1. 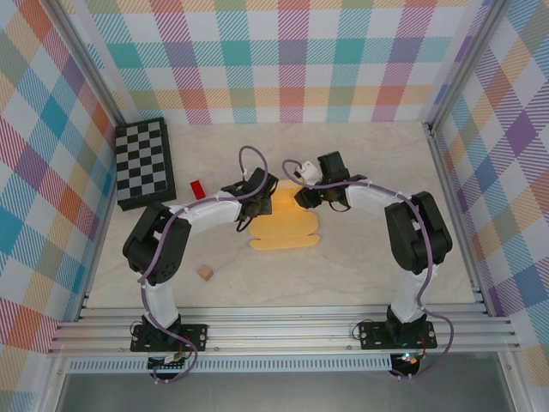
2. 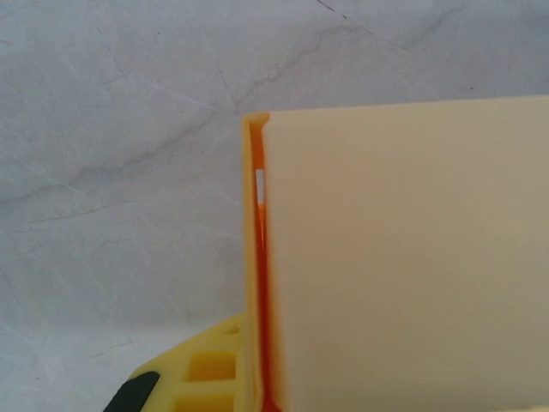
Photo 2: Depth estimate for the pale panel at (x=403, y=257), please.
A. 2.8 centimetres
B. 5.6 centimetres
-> B
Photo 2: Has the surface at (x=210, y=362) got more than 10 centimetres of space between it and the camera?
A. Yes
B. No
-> B
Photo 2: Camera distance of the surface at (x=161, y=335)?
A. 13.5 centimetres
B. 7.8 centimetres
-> A
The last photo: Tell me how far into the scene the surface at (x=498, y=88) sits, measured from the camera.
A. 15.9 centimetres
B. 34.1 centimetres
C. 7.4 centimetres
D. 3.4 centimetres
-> A
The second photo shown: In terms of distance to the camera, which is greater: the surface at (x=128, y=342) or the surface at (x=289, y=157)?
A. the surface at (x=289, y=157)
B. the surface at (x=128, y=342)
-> B
